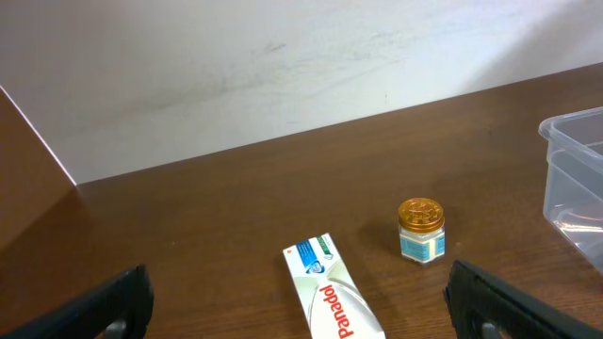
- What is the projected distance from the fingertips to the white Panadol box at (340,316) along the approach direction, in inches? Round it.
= 4
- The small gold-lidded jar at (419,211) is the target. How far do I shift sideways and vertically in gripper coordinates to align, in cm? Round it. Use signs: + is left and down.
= [-11, 8]
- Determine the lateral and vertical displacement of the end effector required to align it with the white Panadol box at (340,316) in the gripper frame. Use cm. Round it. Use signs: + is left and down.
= [-3, 13]
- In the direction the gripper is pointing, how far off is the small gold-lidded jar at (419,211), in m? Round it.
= 0.16
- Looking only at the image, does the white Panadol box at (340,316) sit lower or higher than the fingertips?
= lower
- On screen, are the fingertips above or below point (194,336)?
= above
